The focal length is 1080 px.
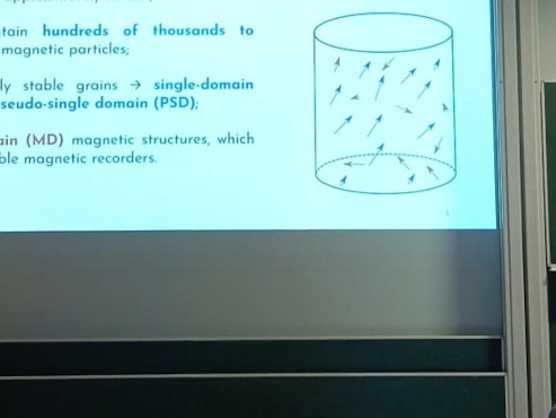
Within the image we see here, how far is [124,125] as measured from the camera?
5.78 meters

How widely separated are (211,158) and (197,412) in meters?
1.35

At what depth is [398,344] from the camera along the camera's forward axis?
587 centimetres

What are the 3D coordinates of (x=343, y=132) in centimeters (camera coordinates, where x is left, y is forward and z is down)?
(-35, 591, -41)

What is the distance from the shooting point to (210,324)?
587cm

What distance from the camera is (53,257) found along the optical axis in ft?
19.1

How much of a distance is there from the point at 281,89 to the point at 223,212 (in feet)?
2.40

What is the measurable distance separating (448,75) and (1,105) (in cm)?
242

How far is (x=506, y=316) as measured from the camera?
586 cm

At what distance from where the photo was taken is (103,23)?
5.83 metres

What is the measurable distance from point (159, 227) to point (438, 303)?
1576mm

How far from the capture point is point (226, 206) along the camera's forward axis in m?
5.86

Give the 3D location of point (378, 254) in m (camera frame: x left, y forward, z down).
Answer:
(-0.54, 5.98, 0.25)

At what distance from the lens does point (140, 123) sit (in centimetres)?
579

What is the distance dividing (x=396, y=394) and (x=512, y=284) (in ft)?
2.79

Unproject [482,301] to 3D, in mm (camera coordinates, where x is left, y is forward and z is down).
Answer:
(-1109, 6020, 504)

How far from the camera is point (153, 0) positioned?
5883 millimetres

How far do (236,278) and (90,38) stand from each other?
4.96 ft
